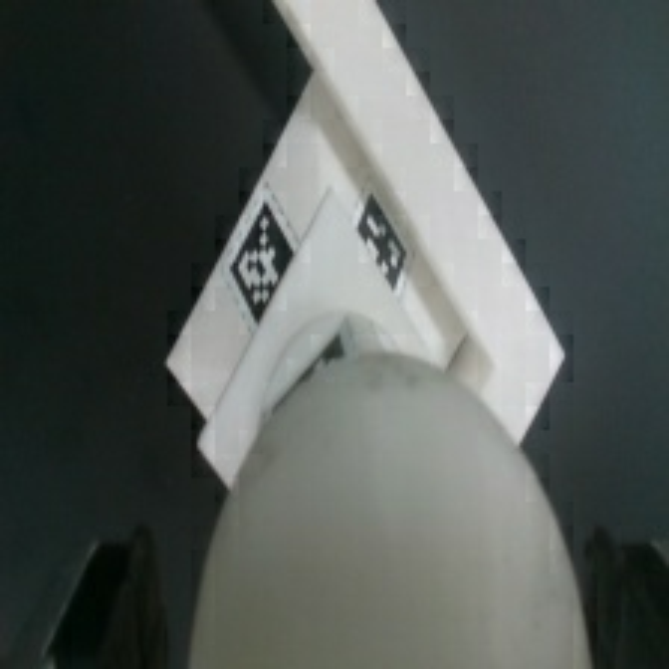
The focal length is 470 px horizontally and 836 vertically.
<question>Is the camera more than 4 in away from point (524, 333)?</question>
<answer>yes</answer>
<question>How do point (613, 138) and point (467, 443) compare, which is closer to the camera?</question>
<answer>Point (467, 443) is nearer the lens.</answer>
<question>Now determine: point (530, 521) or point (165, 551), which is farther from the camera?</question>
<answer>It's point (165, 551).</answer>
<question>Tell me how far into the scene point (586, 73) sits, measured from the camera.</question>
<answer>Somewhere near 7.9 in.</answer>
<question>how far away is point (377, 258) from the camera in this shot</question>
<answer>Roughly 7.4 in.</answer>
